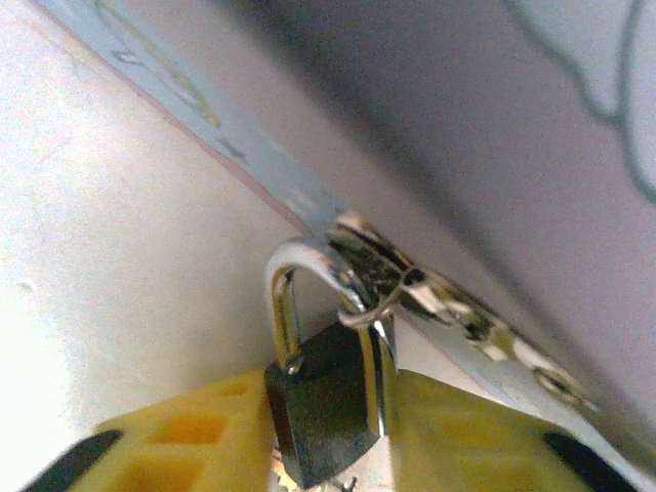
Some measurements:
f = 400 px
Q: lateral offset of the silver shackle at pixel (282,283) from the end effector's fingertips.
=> Estimate: 0.4 inches left.
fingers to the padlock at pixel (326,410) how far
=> It's 0.5 inches.
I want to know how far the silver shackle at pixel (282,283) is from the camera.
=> The camera is 3.0 inches from the silver shackle at pixel (282,283).
